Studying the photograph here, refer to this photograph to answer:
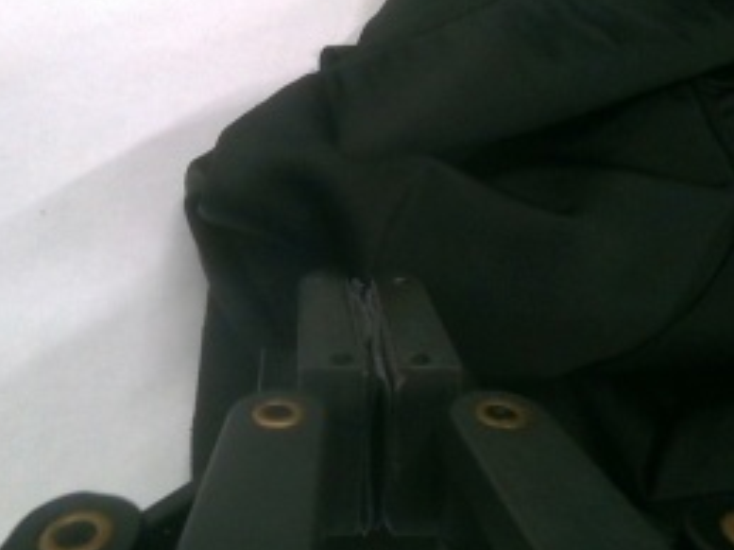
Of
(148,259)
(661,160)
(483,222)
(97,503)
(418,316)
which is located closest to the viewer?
(97,503)

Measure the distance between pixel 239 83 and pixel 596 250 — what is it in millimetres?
105

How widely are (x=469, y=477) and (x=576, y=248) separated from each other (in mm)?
113

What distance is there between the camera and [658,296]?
16.9 cm

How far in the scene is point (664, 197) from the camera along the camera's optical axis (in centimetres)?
18.5

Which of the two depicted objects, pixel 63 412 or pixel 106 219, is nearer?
pixel 63 412

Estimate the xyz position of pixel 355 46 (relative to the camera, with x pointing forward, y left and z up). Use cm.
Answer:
(18.8, 0.4, 6.9)

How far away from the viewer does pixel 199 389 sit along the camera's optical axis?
4.52 inches

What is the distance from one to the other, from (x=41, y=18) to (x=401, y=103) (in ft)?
0.313

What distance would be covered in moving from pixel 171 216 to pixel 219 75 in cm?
5.1

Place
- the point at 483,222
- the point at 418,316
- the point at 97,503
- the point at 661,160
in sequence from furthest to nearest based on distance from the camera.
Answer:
the point at 661,160, the point at 483,222, the point at 418,316, the point at 97,503

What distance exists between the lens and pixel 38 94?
136mm

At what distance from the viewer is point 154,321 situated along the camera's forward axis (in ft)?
0.401

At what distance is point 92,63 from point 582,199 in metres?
0.136

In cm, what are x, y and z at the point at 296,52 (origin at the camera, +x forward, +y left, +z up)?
(18.0, 2.1, 6.5)

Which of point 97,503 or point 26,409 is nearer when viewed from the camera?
point 97,503

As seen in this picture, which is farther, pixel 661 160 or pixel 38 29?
pixel 661 160

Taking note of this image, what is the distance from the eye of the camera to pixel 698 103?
203 millimetres

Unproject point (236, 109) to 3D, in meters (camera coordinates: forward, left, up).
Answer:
(0.160, 0.035, 0.044)

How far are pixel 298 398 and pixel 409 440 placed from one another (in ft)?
0.050

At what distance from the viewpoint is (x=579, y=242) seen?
6.61 inches

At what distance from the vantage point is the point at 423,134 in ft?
0.543

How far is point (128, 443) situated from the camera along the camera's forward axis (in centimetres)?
10.9
